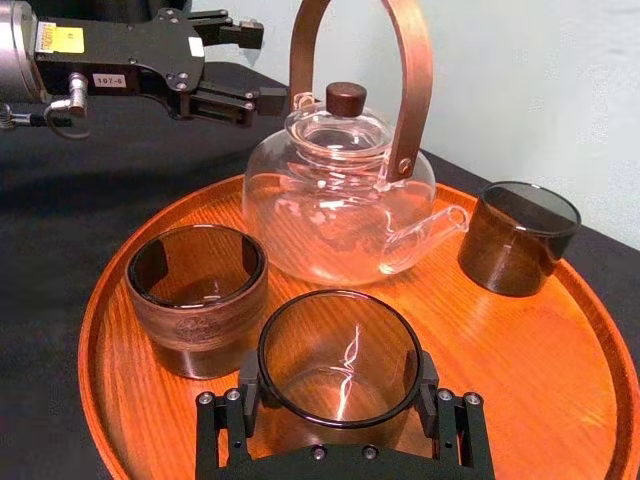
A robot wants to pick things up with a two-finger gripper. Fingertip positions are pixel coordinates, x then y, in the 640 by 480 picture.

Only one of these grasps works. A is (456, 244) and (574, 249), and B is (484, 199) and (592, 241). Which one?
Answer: A

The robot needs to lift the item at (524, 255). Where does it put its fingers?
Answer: [[456, 219], [579, 263]]

